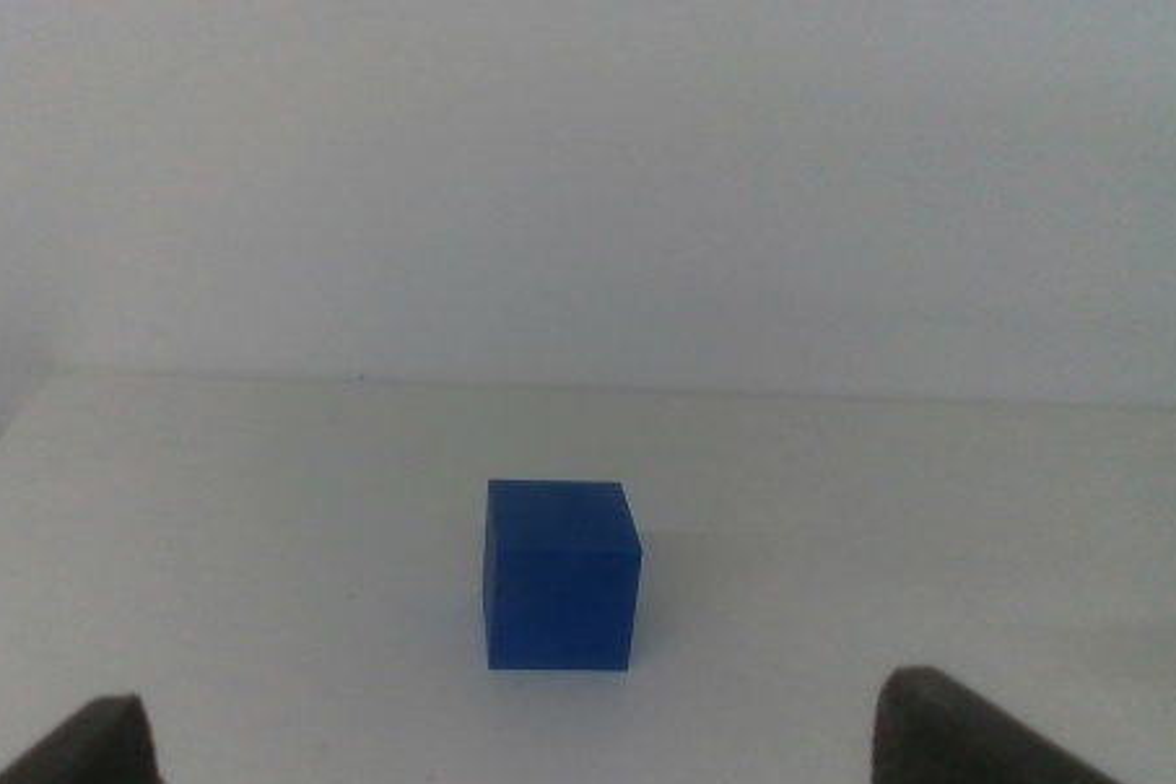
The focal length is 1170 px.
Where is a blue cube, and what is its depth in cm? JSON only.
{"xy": [562, 572], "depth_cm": 39.0}
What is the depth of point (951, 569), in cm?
49.0
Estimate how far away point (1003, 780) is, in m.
0.093
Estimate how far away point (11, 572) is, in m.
0.453
